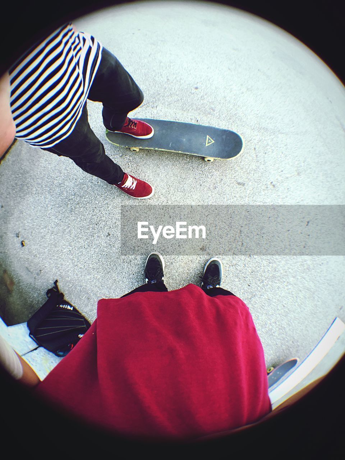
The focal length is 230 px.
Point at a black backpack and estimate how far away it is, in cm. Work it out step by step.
Location: (57, 323)
Endpoints: (54, 281), (60, 356)
Size in pixels = √((60 - 54)² + (356 - 281)²) = 75 px
True size ≈ 37.9 cm
Distance = focal length · true size / size in pixels = 230 · 37.9 / 75 = 116.2 cm
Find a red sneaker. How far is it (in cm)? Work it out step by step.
Location: (136, 129)
Endpoints: (108, 129), (153, 131)
Size in pixels = √((153 - 108)² + (131 - 129)²) = 45 px
True size ≈ 25.9 cm
Distance = focal length · true size / size in pixels = 230 · 25.9 / 45 = 132.4 cm
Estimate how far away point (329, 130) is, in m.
1.502
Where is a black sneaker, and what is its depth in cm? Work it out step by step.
Location: (154, 268)
Endpoints: (153, 282), (155, 252)
Size in pixels = √((155 - 153)² + (282 - 252)²) = 30 px
True size ≈ 16.0 cm
Distance = focal length · true size / size in pixels = 230 · 16.0 / 30 = 122.7 cm
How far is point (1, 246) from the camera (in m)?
1.308
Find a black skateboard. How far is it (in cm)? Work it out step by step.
Location: (184, 140)
Endpoints: (105, 134), (242, 144)
Size in pixels = √((242 - 105)² + (144 - 134)²) = 137 px
True size ≈ 81.5 cm
Distance = focal length · true size / size in pixels = 230 · 81.5 / 137 = 136.8 cm
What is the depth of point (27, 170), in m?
1.398
